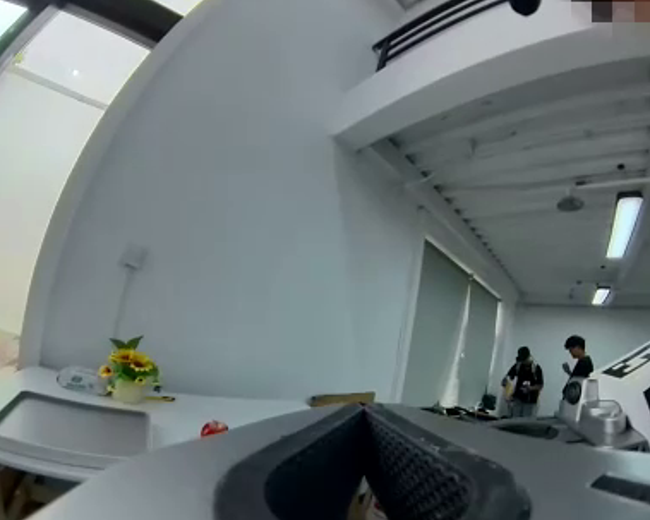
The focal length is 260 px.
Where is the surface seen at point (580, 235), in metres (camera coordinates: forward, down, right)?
(2.046, -0.318, 2.747)

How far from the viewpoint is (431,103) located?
1247mm

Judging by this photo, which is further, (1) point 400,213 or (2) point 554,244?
(2) point 554,244

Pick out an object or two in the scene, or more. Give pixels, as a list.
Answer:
- apple (213, 429)

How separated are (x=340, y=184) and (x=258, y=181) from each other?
1.913ft

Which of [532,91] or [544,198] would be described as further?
[544,198]

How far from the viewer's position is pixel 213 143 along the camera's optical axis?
3.897 ft

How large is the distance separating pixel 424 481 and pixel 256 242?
1312 millimetres

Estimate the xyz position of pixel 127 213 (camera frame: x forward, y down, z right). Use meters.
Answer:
(0.954, -0.200, -0.818)

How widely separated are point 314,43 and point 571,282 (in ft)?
15.529

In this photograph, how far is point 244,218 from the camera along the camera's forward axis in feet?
4.184

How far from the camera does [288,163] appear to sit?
144.6cm

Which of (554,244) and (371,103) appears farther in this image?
(554,244)

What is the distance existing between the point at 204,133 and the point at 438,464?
4.702 ft

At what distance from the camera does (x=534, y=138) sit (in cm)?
136.7

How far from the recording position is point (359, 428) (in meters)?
0.094

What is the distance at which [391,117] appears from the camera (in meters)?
1.425

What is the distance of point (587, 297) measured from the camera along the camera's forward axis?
3.104 meters
